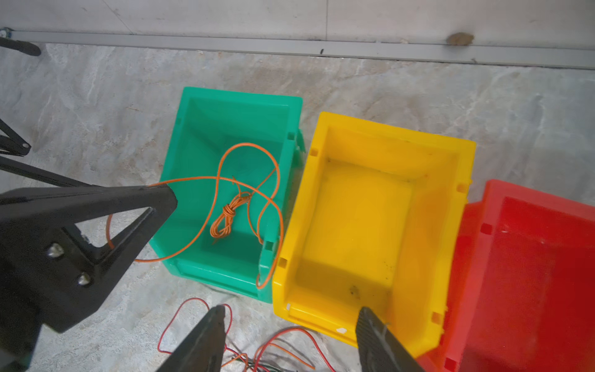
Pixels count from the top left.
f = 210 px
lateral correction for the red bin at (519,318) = right
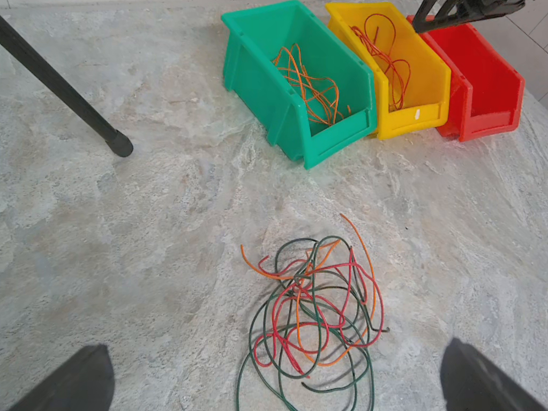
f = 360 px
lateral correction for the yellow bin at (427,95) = right
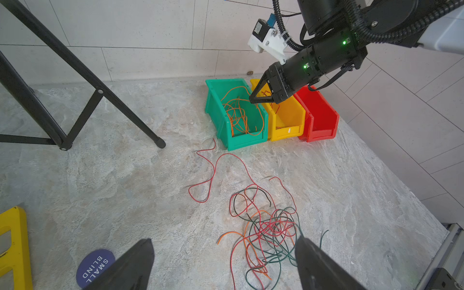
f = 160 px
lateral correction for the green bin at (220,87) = left
